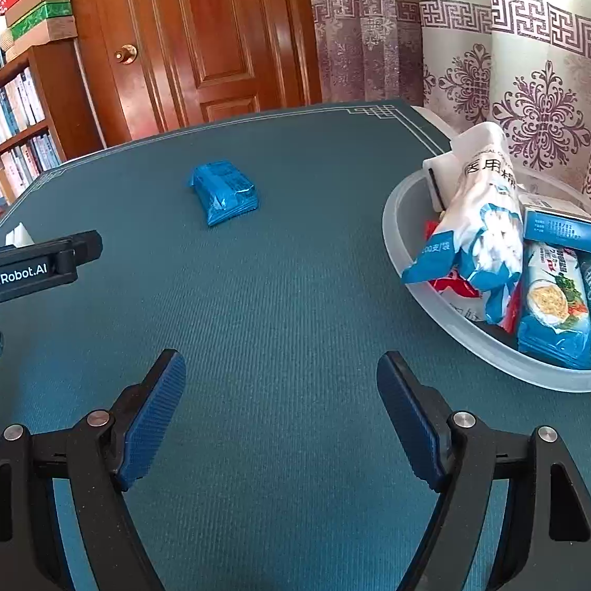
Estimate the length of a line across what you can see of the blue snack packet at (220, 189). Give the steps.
Actual span ~ 5.0 cm
Edges: (199, 198), (248, 179)
Span in the image = sqrt((248 - 199)**2 + (198 - 179)**2) = 53 px
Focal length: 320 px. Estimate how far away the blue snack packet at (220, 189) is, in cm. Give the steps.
Depth = focal length * actual span / span in the image = 320 * 5.0 / 53 = 30.2 cm
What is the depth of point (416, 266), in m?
0.148
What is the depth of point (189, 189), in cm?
34.0
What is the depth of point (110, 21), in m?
0.705
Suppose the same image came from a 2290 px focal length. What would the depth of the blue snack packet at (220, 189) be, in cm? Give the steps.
Depth = focal length * actual span / span in the image = 2290 * 5.0 / 53 = 216.0 cm
